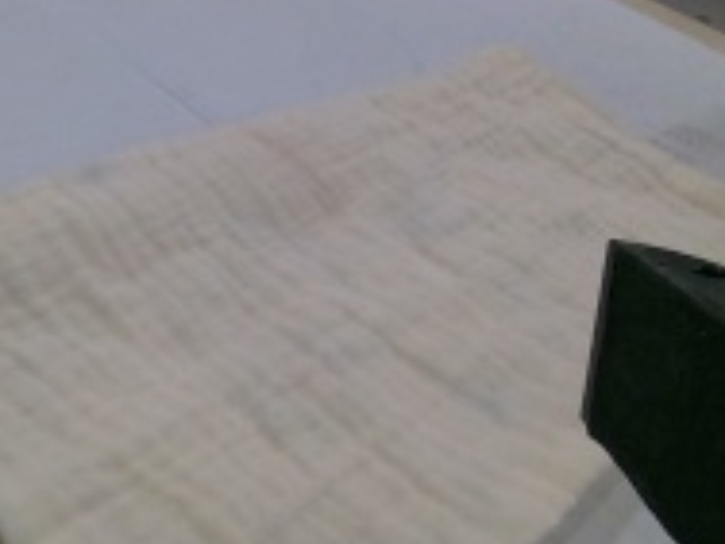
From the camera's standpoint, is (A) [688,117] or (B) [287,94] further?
(A) [688,117]

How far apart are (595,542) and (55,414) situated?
125 mm

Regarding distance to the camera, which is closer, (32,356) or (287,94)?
(32,356)

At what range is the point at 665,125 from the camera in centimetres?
40.1

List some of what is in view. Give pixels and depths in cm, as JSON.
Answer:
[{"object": "cloth", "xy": [306, 345], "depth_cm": 22.0}]

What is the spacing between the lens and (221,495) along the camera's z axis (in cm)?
17.7

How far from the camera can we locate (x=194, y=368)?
0.201 meters

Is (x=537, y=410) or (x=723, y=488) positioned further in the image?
(x=537, y=410)

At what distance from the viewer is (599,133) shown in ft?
1.132

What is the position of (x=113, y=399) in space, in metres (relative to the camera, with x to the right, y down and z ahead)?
(-0.057, 0.029, 0.185)

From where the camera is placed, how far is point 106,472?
17.1 cm

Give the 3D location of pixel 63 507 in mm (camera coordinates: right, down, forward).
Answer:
(-60, 47, 161)

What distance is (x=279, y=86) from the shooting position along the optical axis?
0.322 metres

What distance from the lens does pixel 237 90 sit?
310mm

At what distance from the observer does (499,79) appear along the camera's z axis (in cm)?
34.8

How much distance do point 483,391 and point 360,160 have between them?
9.3 cm

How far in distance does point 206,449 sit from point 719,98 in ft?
1.168

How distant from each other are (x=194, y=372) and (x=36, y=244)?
0.051 m
